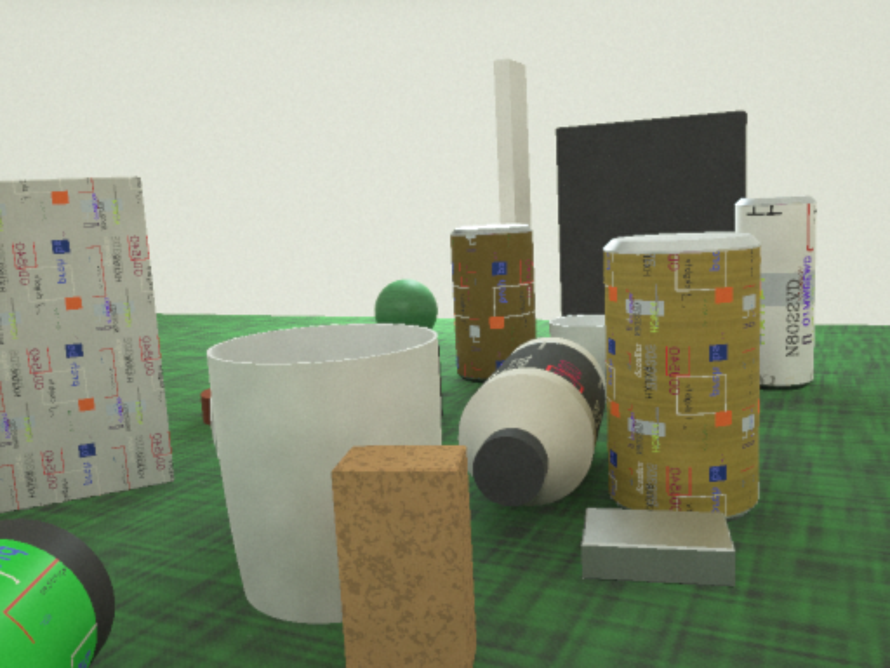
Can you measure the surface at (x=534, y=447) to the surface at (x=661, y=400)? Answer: 5.7 cm
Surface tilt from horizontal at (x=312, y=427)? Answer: 89°
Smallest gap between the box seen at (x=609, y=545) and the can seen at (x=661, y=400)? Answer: 1.5 cm
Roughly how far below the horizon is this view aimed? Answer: 9°
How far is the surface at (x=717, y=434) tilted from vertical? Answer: 0°
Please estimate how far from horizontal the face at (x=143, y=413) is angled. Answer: 90°
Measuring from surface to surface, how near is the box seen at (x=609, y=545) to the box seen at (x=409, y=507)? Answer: 6.0 cm
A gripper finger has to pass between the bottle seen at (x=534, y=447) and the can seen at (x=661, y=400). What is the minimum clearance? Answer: 0.5 cm
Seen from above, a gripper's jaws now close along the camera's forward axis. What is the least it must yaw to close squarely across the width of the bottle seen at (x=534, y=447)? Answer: 75°
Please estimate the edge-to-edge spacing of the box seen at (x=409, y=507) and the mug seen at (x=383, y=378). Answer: 1.2 cm
